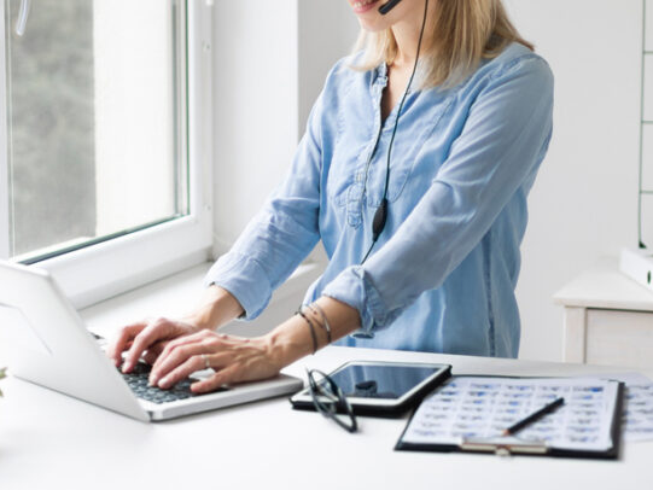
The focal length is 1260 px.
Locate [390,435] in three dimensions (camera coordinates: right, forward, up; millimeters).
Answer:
(62, 1239, -186)

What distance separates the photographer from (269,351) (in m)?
1.42

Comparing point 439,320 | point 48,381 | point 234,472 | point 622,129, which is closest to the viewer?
point 234,472

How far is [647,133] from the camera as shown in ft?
8.91

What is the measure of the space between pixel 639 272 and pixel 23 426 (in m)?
1.50

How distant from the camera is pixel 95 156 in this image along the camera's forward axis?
7.41 feet

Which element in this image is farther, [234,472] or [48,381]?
[48,381]

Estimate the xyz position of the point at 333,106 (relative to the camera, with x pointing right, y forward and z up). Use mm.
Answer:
(10, 1826, 200)

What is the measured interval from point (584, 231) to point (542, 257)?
11cm

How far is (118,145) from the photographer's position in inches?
92.2

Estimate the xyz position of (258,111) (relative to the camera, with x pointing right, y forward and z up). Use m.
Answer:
(-0.14, 2.61, 0.28)

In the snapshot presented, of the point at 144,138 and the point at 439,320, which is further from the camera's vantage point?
the point at 144,138

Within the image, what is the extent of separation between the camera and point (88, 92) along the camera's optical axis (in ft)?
7.27

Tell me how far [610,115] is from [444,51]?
113 cm

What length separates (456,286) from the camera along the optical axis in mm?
1669

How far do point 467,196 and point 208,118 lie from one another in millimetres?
1178

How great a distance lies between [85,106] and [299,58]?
0.54 meters

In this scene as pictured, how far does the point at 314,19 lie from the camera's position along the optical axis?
8.71 feet

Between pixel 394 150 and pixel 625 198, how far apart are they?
1.20 m

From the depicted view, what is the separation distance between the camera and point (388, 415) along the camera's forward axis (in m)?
1.30

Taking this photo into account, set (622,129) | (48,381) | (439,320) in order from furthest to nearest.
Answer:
(622,129) → (439,320) → (48,381)

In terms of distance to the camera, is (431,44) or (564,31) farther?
(564,31)

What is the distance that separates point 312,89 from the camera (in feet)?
8.70
